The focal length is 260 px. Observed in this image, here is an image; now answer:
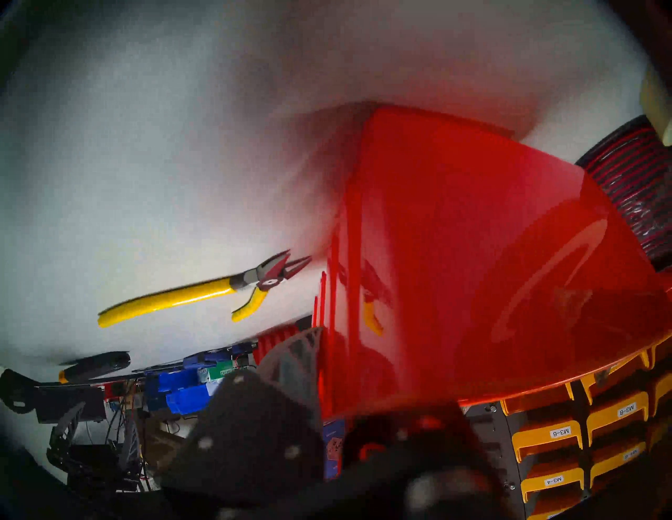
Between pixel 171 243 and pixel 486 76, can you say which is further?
pixel 171 243

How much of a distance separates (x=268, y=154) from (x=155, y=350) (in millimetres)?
449

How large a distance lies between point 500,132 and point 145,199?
5.29 inches

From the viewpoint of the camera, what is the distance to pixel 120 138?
5.2 centimetres

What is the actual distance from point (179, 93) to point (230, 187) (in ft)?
0.124

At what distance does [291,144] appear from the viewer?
0.242 ft

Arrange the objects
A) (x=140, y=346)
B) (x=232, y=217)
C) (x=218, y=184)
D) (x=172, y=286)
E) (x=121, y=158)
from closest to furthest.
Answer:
(x=121, y=158) → (x=218, y=184) → (x=232, y=217) → (x=172, y=286) → (x=140, y=346)

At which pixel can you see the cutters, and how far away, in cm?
(189, 294), 15.2 cm

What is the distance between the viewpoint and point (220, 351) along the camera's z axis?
0.620 meters

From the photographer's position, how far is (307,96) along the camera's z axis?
6.0 centimetres

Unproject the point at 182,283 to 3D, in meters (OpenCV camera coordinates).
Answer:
(-0.095, 0.014, 0.151)

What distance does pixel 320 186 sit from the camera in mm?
99

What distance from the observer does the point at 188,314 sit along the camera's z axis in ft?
0.743

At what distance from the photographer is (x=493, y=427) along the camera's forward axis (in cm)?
36.3

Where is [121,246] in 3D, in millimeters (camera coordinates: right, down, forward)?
(-88, -6, 94)

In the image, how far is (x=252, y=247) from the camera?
0.133m

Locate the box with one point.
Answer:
(472, 254)

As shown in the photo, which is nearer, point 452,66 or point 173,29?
point 173,29

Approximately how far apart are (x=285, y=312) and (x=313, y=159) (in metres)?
0.313
